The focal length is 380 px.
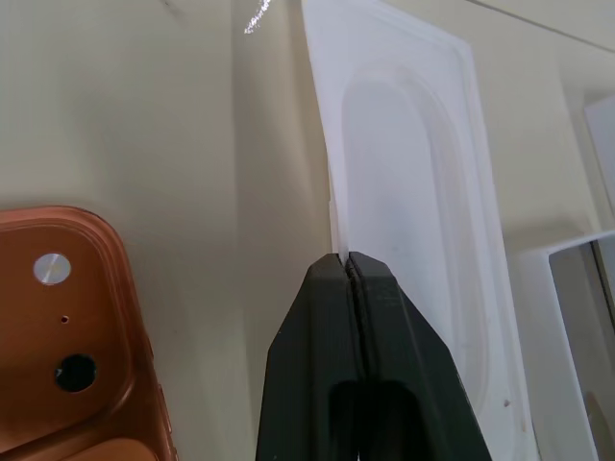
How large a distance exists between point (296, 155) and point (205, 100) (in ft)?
0.102

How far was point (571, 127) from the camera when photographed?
228 mm

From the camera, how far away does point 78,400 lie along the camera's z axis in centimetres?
7.8

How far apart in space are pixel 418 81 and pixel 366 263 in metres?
0.089

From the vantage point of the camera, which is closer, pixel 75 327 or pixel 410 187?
pixel 75 327

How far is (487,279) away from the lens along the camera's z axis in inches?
5.62

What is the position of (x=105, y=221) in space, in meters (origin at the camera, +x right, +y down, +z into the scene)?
(-0.047, -0.003, 0.088)

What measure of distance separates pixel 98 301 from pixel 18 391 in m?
0.021

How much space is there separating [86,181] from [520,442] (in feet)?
0.521

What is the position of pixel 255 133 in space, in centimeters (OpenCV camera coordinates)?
(-1.6, -3.0, 11.4)

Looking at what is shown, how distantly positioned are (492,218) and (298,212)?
3.32 inches

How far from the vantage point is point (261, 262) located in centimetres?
10.8

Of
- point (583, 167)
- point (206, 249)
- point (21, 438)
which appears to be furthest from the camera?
point (583, 167)

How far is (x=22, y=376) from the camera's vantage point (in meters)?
0.074

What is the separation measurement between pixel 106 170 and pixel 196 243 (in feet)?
0.093

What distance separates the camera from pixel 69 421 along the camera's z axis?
7.6 cm

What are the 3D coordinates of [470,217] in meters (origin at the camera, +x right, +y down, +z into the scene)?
(0.062, -0.005, 0.142)

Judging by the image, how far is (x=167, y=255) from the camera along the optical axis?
0.096 m

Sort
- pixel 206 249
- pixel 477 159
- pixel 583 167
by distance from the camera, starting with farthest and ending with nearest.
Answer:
pixel 583 167
pixel 477 159
pixel 206 249

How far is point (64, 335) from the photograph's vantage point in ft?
0.257

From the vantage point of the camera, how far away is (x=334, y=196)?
0.116m

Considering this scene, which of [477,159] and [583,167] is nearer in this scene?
[477,159]

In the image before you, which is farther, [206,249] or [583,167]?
[583,167]
